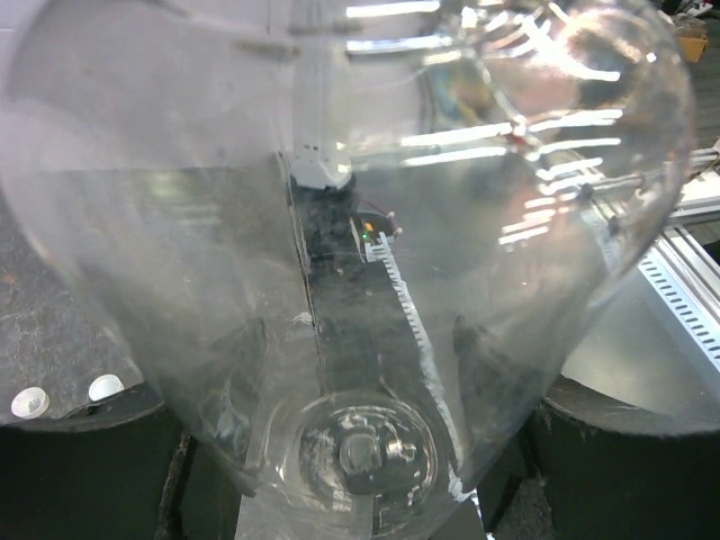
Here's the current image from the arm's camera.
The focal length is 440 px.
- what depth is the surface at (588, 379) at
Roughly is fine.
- 523 millimetres
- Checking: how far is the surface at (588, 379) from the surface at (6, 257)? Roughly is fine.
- 759 millimetres
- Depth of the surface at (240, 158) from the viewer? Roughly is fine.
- 456 millimetres
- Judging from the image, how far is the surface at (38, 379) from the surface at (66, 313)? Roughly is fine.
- 86 millimetres
